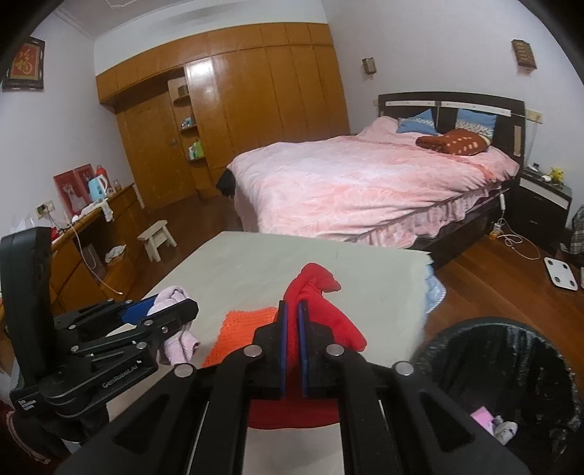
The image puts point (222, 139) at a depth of 275 centimeters.
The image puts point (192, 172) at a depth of 307 centimeters.
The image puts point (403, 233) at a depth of 80 centimeters.
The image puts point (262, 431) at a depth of 20 centimeters.
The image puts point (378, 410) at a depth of 5 centimeters.
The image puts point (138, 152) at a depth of 277 centimeters.
